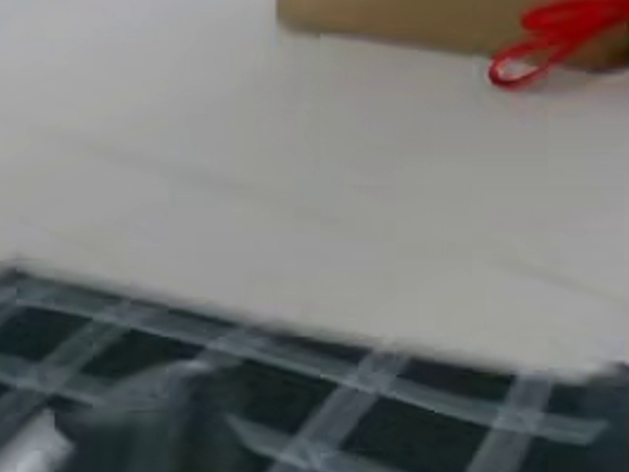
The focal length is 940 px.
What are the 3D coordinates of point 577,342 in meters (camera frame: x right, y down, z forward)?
(0.078, 0.032, 0.280)

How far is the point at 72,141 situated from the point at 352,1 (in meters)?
0.22

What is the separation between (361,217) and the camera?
36.6 centimetres

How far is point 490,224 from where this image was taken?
1.164 ft

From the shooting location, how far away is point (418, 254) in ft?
1.10

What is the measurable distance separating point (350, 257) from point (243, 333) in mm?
75

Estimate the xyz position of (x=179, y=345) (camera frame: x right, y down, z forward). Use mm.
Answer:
(-38, 31, 264)

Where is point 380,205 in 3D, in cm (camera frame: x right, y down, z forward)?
(2.6, -1.2, 37.4)

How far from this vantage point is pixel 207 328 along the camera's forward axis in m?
0.27

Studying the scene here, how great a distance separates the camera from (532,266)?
1.063 feet

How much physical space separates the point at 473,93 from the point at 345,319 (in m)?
0.23

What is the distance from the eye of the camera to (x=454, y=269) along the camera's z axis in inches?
12.79

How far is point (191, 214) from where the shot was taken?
0.37 metres

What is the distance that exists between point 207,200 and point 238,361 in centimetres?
13.9

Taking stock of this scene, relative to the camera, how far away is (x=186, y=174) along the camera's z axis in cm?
40.9

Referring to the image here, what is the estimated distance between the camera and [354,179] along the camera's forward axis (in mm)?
397
